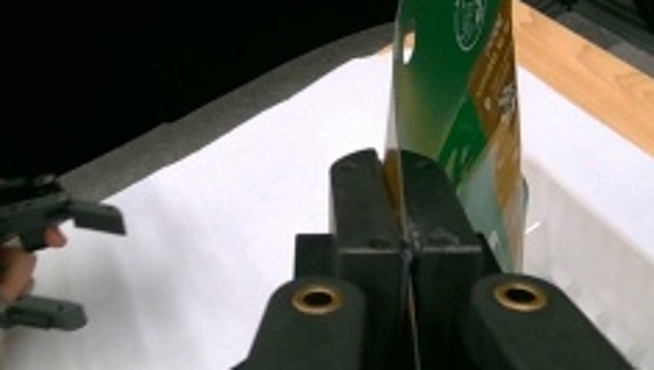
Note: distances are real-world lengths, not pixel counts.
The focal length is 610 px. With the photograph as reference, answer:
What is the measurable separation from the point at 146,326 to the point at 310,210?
0.509 ft

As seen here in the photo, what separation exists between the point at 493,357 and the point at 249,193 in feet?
1.548

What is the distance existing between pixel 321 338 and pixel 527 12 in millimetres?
606

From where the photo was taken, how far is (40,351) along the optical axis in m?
0.480

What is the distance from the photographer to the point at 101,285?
50.7 cm

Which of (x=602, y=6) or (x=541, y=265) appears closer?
(x=541, y=265)

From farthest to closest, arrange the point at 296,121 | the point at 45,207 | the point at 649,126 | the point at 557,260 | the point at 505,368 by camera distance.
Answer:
the point at 296,121 → the point at 649,126 → the point at 45,207 → the point at 557,260 → the point at 505,368

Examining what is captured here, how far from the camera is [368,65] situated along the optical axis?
1.953 feet

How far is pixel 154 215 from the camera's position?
0.541m

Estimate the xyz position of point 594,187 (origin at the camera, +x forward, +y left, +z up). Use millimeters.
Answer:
(435, -193, -2)

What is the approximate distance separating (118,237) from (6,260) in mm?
105

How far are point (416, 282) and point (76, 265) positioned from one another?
509mm

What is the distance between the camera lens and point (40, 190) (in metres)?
0.428

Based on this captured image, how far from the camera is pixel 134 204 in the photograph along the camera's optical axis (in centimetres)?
55.8

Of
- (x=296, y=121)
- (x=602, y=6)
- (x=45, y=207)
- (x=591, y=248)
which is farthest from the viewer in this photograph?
(x=602, y=6)

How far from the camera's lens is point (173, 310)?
1.541 feet

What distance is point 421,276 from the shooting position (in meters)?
0.077

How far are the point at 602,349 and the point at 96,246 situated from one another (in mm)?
530

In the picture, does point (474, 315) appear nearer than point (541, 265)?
Yes

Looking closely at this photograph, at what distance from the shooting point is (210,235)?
509 millimetres

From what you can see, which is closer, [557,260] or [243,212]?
[557,260]

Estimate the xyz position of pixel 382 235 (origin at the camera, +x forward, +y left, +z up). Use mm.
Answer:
(82, -7, -7)

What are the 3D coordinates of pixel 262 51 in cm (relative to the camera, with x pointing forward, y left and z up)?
(148.8, 15.9, 33.2)
